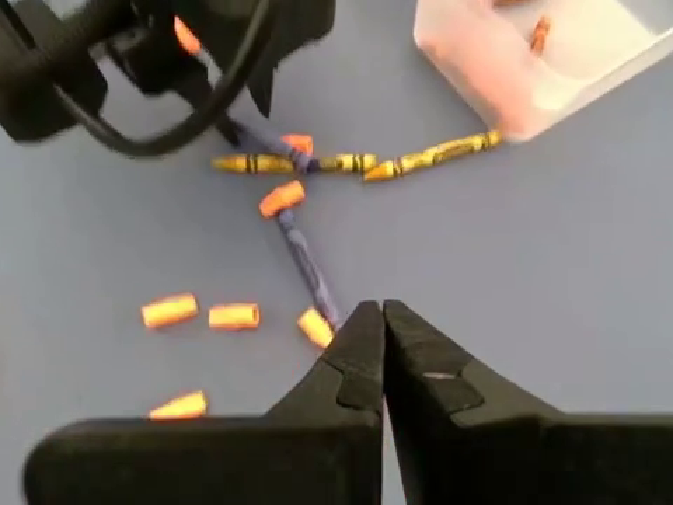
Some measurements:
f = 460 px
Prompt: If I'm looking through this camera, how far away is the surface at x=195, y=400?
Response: About 0.211 m from the camera.

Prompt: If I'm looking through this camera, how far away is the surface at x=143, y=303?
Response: About 0.228 m from the camera.

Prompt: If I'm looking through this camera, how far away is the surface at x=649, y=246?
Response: About 0.270 m from the camera.

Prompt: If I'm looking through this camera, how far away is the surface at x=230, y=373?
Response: About 0.220 m from the camera.

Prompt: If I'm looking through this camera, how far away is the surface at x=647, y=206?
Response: About 0.280 m from the camera.

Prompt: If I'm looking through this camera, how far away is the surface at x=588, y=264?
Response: About 0.262 m from the camera.

